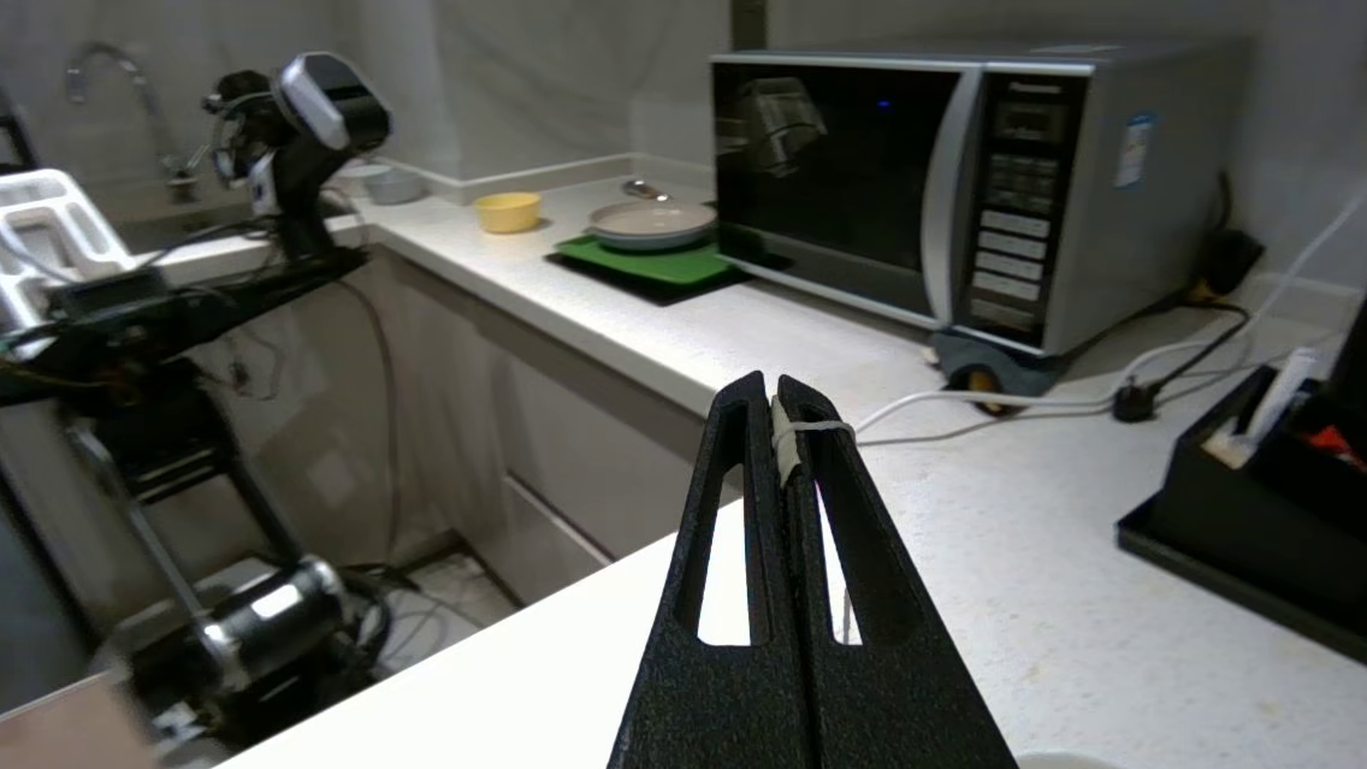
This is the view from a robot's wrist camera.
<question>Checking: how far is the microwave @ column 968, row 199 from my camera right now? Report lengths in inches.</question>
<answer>28.7 in.</answer>
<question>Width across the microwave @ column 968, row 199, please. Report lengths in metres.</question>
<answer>0.270 m.</answer>
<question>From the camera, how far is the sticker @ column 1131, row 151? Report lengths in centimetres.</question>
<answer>69.3 cm.</answer>
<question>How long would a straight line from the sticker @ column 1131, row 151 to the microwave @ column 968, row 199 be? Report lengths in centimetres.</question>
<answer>14.4 cm.</answer>
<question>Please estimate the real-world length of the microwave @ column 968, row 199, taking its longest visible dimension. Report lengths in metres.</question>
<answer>0.560 m.</answer>
